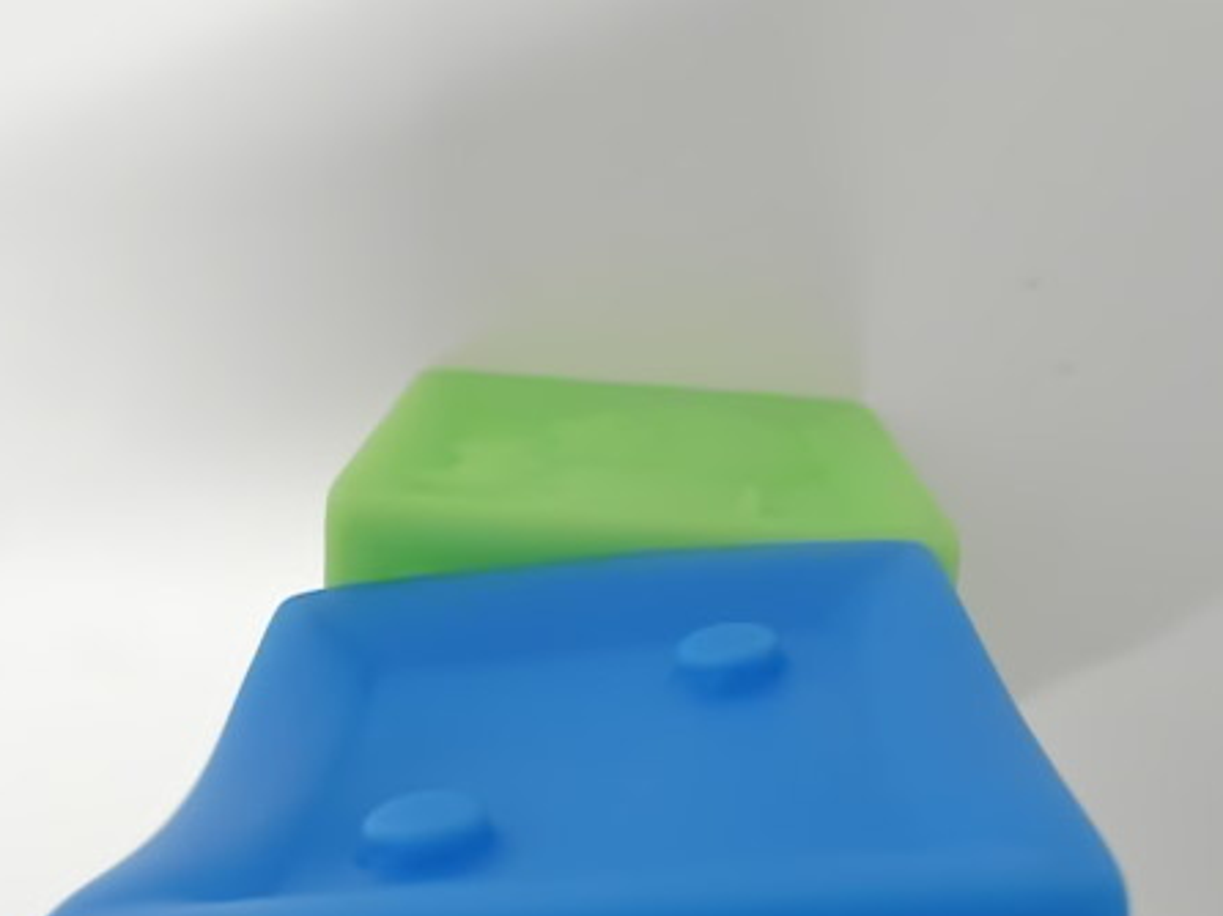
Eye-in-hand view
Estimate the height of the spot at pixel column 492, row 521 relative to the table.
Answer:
0.051m
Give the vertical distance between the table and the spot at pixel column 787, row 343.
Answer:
0.000m
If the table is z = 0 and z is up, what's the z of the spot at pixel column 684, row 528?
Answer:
0.050m
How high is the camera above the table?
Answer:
0.160m
